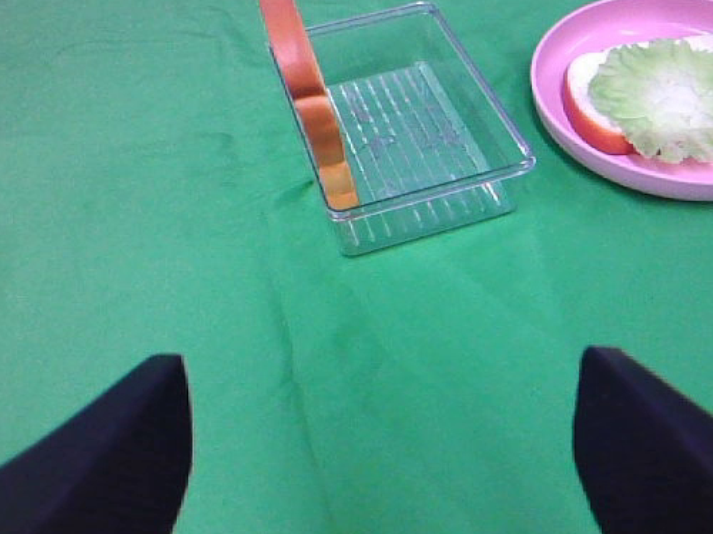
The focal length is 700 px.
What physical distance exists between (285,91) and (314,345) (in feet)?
0.507

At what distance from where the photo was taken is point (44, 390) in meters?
0.409

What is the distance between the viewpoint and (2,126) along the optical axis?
0.549 metres

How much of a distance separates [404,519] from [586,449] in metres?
0.253

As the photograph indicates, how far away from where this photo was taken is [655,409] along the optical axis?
9.5cm

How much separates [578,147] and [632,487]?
1.286 ft

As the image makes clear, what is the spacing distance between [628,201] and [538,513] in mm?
217

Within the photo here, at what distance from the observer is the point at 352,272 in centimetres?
44.1

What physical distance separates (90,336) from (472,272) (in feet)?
0.761

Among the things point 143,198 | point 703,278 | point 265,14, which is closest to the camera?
point 265,14

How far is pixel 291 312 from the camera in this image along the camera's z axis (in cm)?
42.7

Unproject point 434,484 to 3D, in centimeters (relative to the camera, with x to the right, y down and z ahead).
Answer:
(3.9, 10.8, 36.0)

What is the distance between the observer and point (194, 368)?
1.343 ft

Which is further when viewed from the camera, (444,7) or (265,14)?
(444,7)

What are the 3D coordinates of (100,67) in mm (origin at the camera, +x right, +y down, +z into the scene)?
(-213, -166, 586)

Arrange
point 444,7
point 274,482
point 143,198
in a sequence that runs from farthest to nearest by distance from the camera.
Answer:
point 444,7 > point 143,198 > point 274,482

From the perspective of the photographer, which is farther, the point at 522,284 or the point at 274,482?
the point at 522,284

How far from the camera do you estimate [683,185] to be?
43.4cm

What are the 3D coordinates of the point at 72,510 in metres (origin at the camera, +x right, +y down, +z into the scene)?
(-0.031, 0.026, 0.081)

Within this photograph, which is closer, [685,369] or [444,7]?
[685,369]

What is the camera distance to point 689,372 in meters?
0.385

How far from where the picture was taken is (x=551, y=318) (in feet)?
1.349

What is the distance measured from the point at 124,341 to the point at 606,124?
34.0 centimetres
